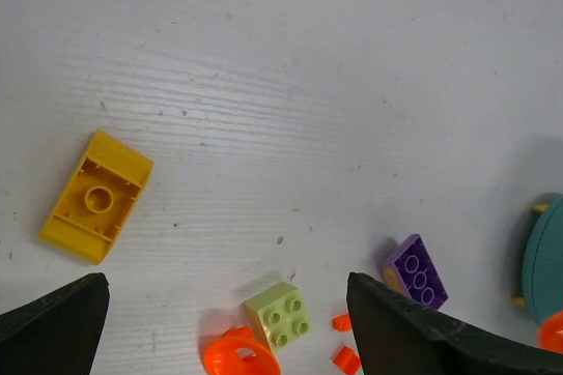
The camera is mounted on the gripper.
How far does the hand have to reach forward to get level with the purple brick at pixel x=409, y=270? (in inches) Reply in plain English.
3.2 inches along the approach axis.
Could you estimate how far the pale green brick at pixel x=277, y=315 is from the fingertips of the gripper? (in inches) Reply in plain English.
The gap is 4.1 inches.
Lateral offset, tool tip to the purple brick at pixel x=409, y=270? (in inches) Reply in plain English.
About 5.0 inches to the right.
